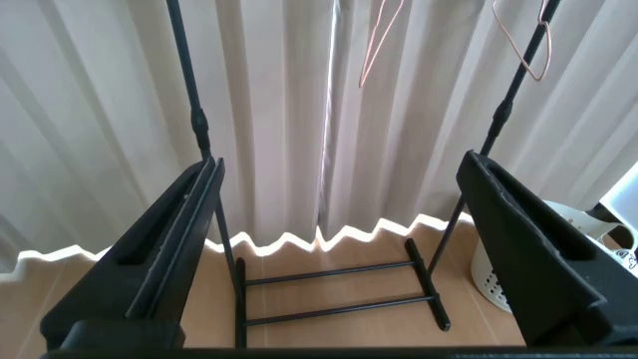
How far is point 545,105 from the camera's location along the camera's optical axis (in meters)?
1.150

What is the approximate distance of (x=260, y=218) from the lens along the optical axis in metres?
1.305

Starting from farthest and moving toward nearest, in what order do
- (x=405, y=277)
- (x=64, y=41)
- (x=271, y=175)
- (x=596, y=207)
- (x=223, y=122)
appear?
(x=596, y=207) → (x=405, y=277) → (x=271, y=175) → (x=223, y=122) → (x=64, y=41)

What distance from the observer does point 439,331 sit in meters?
1.215

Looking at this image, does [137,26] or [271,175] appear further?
[271,175]

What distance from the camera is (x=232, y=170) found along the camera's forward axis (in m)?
1.156

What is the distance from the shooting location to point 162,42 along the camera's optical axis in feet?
2.695

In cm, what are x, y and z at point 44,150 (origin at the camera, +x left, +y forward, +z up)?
(83.1, 98.5, 8.9)

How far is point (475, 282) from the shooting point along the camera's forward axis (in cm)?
134.1

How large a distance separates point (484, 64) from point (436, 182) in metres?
0.527

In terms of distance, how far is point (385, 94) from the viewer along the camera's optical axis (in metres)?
1.015

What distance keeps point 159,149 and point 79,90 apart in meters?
0.266

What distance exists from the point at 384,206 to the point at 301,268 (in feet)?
1.502

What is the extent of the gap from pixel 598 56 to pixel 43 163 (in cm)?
180.7

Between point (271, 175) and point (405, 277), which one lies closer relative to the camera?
point (271, 175)

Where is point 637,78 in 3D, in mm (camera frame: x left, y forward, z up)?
(-1121, 1126, 352)

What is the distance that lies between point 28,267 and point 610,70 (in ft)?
7.619

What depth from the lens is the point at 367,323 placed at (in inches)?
48.36

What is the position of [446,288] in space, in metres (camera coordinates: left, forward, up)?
(-0.541, 1.348, -0.455)

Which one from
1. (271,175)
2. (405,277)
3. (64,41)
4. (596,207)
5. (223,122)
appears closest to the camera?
(64,41)

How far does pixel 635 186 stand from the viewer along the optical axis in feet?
4.815

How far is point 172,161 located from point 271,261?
1.954ft

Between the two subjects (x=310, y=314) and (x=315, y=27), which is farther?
(x=310, y=314)
